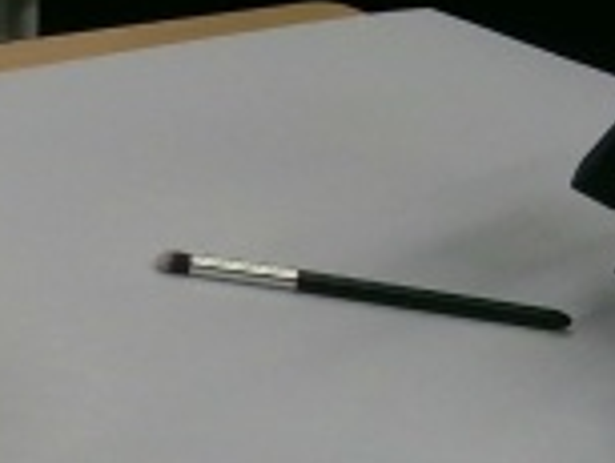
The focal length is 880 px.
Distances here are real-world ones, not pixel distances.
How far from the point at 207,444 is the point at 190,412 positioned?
1.4 centimetres

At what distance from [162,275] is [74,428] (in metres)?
0.092

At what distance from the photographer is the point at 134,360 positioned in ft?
0.915

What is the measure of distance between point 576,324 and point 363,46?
332 mm

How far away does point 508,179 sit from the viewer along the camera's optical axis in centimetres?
46.5

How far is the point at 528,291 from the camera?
0.369 meters

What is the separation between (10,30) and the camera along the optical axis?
1844mm

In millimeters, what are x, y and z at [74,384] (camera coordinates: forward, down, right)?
(262, 47, -73)

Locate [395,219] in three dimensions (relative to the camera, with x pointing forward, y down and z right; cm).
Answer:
(40.4, -0.5, 3.8)

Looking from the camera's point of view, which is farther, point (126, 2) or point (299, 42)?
point (126, 2)

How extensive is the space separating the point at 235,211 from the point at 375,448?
5.87 inches

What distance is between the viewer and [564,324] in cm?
34.4

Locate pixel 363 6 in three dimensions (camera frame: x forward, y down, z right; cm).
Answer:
(171.7, -42.7, 9.8)

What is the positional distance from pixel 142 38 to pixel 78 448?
16.83 inches

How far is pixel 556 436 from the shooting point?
289 millimetres

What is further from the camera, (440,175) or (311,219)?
(440,175)

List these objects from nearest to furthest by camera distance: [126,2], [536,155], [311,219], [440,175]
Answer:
[311,219] → [440,175] → [536,155] → [126,2]

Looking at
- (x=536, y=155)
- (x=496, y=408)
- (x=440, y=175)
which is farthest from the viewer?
(x=536, y=155)

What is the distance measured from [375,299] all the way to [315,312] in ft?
0.085

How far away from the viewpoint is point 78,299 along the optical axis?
30.3 cm

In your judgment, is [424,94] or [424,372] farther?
[424,94]

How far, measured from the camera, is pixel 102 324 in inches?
11.53

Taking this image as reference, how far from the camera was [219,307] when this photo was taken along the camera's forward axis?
1.035 feet
